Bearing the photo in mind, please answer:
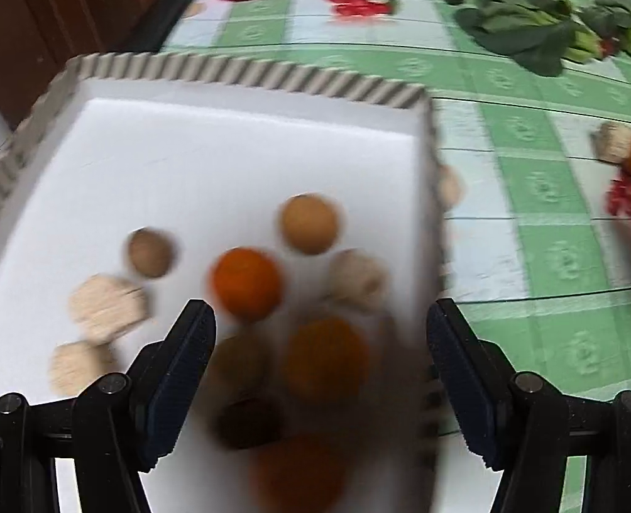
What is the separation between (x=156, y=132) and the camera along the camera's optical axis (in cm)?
20.8

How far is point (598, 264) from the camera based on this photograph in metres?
0.178

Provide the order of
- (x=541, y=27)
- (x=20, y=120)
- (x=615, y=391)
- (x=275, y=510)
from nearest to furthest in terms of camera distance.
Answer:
(x=275, y=510), (x=615, y=391), (x=541, y=27), (x=20, y=120)

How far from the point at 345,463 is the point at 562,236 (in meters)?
0.164

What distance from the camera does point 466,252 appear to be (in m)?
0.186

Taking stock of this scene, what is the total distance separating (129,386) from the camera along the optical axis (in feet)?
0.245

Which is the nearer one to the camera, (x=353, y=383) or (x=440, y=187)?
(x=353, y=383)

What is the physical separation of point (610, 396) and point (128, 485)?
0.205 metres

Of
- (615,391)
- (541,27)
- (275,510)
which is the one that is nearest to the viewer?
(275,510)

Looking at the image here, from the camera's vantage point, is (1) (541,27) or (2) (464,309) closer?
(2) (464,309)

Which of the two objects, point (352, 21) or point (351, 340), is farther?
point (352, 21)

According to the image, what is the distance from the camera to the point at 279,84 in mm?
196

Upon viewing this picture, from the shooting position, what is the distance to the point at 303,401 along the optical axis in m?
0.150

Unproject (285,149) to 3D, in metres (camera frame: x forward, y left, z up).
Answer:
(0.206, 0.017, 0.058)

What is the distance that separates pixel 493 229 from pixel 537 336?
0.062 meters

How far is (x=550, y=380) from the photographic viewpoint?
0.154 metres

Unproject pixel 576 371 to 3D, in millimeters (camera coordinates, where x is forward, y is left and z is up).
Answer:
(154, -127, -62)

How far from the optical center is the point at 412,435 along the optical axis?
144 millimetres

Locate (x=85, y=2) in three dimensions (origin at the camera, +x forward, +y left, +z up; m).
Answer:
(0.904, 0.774, 0.805)

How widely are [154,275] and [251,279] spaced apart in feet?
0.158

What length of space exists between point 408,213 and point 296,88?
0.091 m

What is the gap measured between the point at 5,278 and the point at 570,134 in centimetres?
36.7

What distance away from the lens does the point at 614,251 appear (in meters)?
0.181
